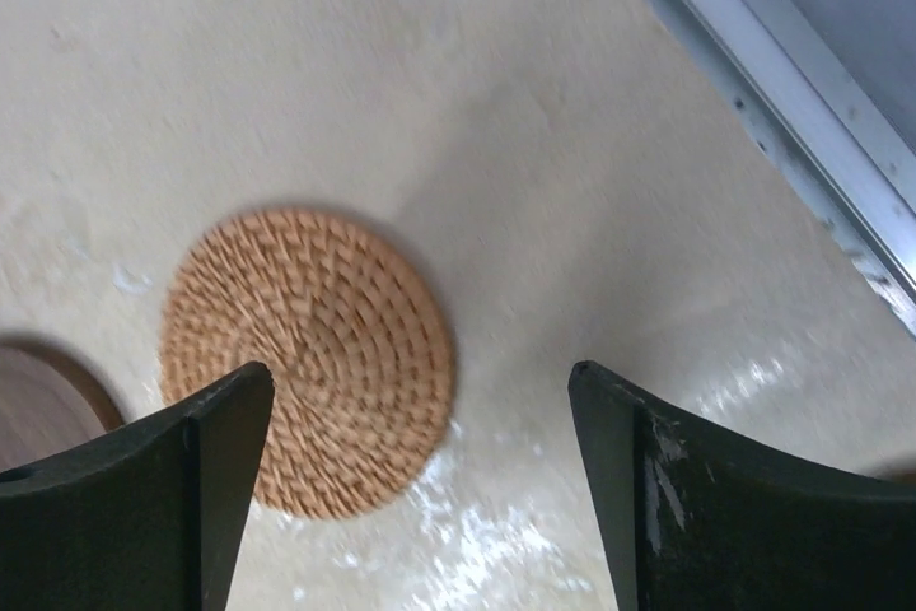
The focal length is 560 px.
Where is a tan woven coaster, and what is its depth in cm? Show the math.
Pixel: (298, 295)
Edges: (202, 240), (418, 473)
Size in pixels = sqrt((418 - 202)^2 + (473 - 240)^2) = 318 px
True size: about 9.9 cm
Depth = focal length * true size / size in pixels = 560 * 9.9 / 318 = 17.4 cm
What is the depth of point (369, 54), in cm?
14.9
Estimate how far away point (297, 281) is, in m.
0.168
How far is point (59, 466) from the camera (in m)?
0.079
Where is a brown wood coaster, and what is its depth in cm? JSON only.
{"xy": [24, 406], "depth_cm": 19.9}
